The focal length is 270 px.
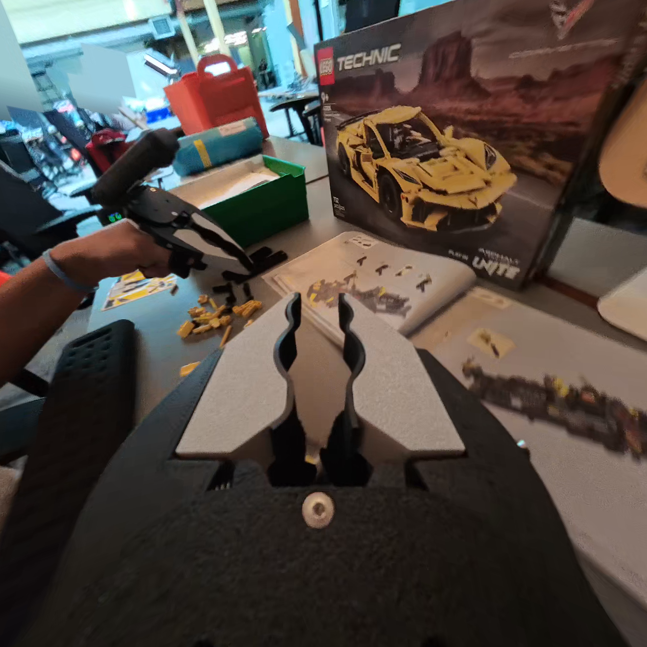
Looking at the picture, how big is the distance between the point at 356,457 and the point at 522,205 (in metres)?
0.301

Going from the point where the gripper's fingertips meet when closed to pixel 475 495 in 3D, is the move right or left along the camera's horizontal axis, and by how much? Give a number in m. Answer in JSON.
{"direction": "right", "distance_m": 0.032}

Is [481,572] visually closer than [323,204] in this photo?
Yes

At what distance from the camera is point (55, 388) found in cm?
33.6

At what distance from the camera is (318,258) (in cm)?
47.6

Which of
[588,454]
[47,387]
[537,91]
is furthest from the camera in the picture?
[47,387]

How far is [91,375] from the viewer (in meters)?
0.339

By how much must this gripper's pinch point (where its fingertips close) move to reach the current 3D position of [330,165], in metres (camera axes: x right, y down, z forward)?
(0.014, -0.277, 0.351)

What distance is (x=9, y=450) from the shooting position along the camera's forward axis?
1.098 ft

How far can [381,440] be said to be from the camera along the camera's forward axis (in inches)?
2.61

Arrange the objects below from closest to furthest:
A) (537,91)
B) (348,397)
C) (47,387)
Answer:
(348,397), (537,91), (47,387)

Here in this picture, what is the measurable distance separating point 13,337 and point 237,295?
259mm

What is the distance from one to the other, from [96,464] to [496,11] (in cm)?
53.2

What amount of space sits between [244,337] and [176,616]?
72 millimetres

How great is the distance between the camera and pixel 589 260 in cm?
35.0

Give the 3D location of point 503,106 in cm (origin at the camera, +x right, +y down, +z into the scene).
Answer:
(16.9, -20.3, 25.4)

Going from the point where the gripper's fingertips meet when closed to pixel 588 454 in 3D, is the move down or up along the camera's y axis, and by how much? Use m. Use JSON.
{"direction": "down", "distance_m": 0.114}

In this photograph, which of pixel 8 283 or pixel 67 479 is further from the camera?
pixel 8 283

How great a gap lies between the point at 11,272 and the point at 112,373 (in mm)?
3554

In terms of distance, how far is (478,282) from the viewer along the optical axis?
1.184 ft

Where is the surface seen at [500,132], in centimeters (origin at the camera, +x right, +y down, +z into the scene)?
(17.4, -18.7, 26.6)

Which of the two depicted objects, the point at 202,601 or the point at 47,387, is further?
the point at 47,387

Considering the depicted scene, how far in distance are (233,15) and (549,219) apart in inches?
277.75

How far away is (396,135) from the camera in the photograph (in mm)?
360

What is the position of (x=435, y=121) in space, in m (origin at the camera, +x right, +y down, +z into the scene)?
(0.129, -0.231, 0.311)

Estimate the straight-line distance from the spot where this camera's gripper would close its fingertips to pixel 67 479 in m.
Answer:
0.298

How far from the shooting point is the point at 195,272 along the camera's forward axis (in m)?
0.527
